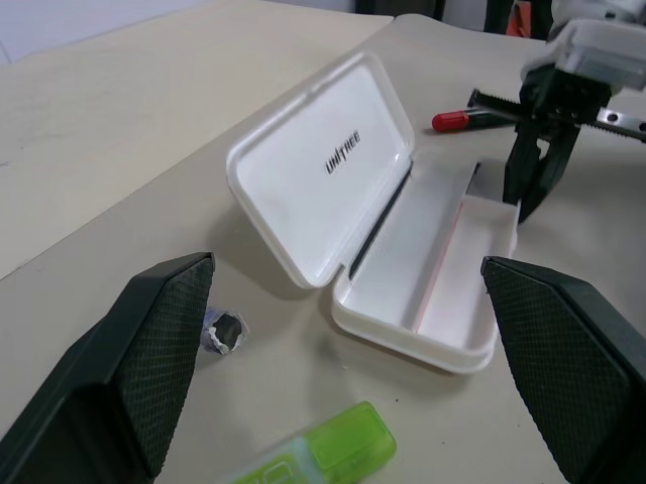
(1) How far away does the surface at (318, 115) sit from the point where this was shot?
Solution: ~9.4 inches.
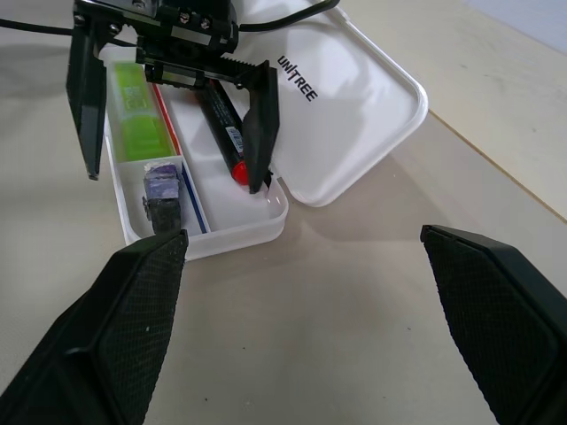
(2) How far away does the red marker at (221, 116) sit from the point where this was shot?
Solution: ~8.7 inches.
